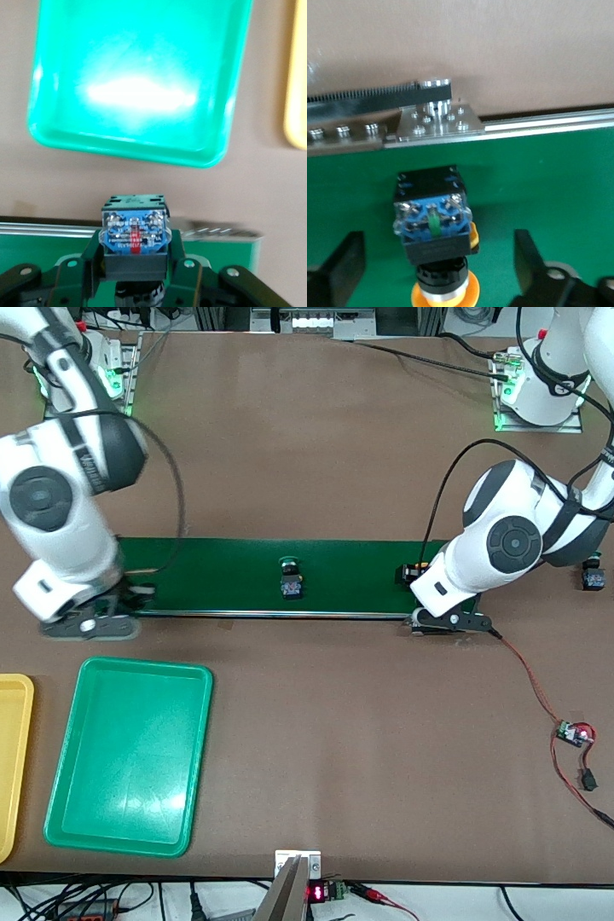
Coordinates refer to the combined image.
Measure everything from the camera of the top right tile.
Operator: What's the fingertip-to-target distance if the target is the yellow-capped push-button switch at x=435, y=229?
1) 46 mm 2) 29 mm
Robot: 2
